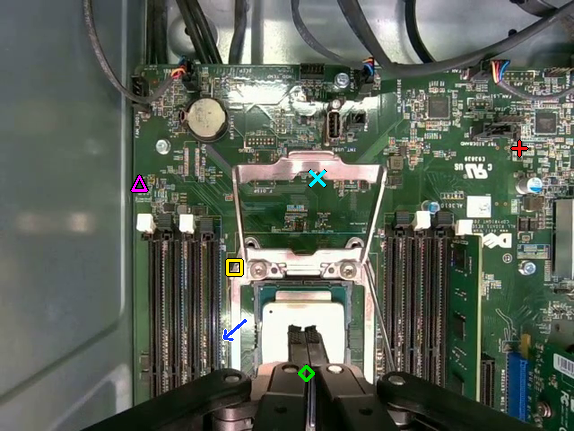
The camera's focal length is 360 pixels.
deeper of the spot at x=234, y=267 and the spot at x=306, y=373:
The spot at x=234, y=267.
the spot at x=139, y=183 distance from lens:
8in.
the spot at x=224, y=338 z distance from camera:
8in.
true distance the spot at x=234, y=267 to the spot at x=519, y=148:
7in.
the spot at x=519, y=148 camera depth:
8in.
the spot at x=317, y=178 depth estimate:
7in.
